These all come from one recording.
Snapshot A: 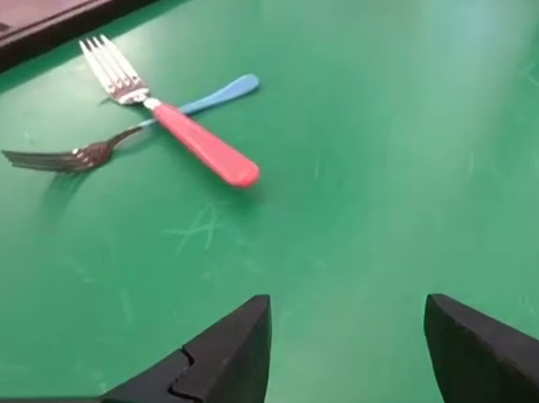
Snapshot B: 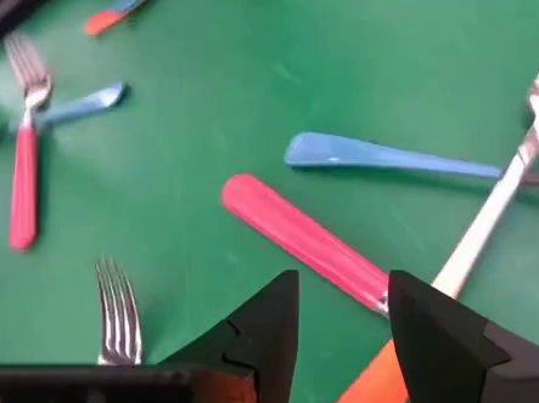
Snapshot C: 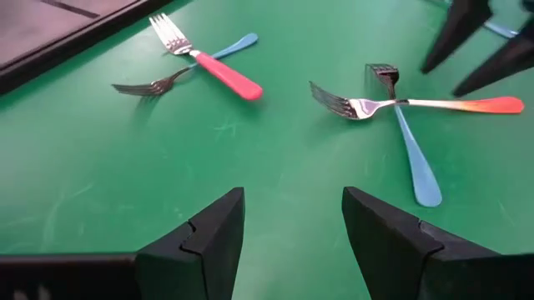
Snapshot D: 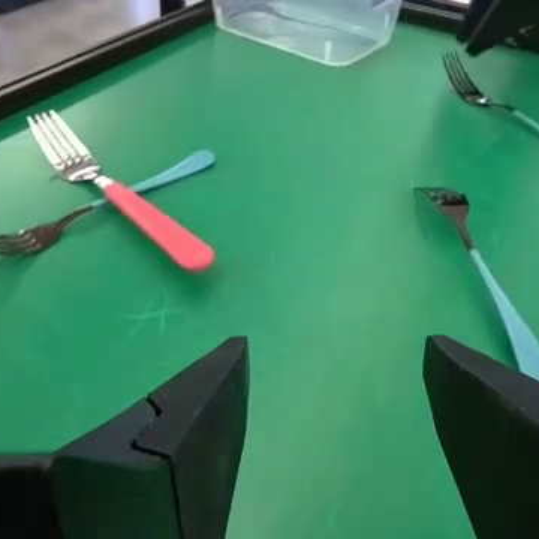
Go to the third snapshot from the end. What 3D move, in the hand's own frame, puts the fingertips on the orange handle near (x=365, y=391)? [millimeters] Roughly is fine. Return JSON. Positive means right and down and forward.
{"right_mm": 9, "down_mm": 47, "forward_mm": 10}

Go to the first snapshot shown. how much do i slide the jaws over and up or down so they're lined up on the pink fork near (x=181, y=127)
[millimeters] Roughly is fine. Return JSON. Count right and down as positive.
{"right_mm": -90, "down_mm": -31}

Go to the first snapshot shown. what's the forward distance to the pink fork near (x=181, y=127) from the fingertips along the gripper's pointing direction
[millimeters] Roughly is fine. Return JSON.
{"estimate_mm": 173}

